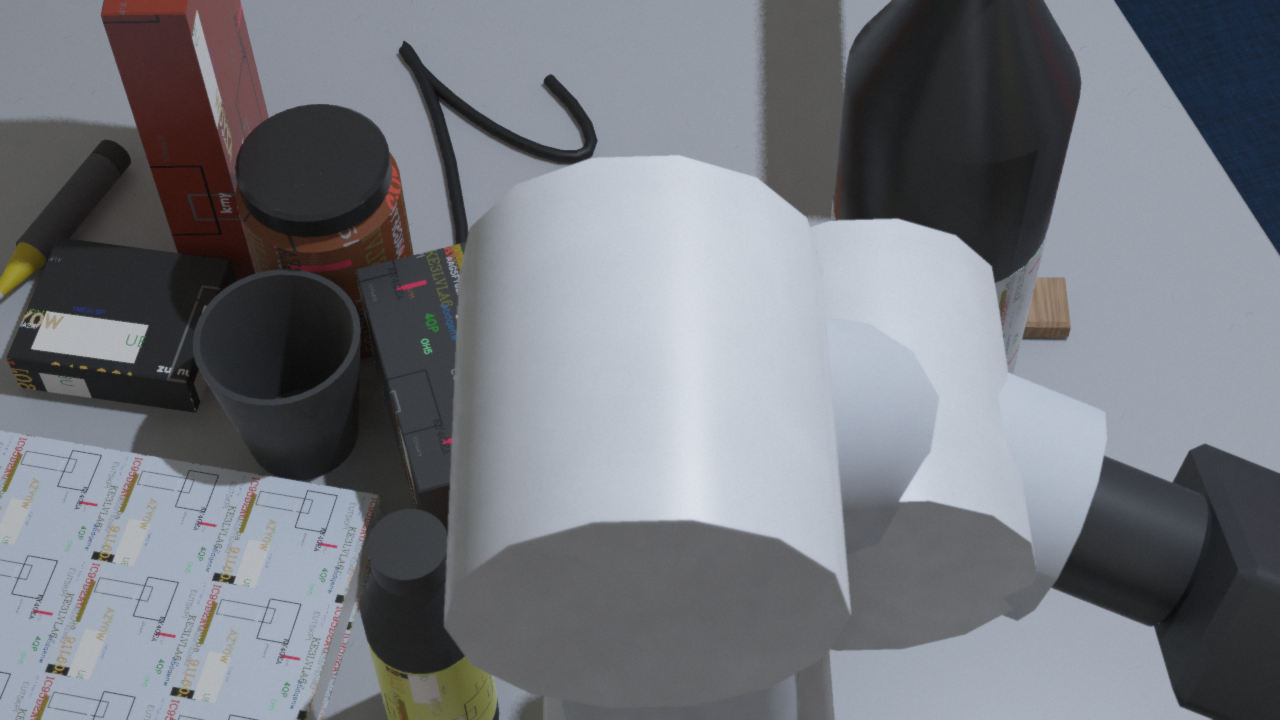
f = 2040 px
<question>Tell me the distance from the camera to the box at (117, 324). (Unit: cm) No need to be exact.</question>
<answer>96 centimetres</answer>
<question>nearer the camera? the cup at (285, 358) or the surface at (696, 311)</question>
<answer>The surface at (696, 311)</answer>
<question>What's the depth of the marker at (65, 212) in this frame in cm? No need to be exact.</question>
<answer>101 centimetres</answer>
<question>What distance separates the surface at (730, 46) from the camera in cm? No need to be exact.</question>
<answer>110 centimetres</answer>
